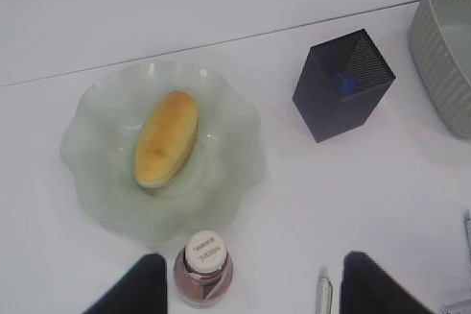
- How wide does the pen holder measure, in inches? Number only.
= 4.8
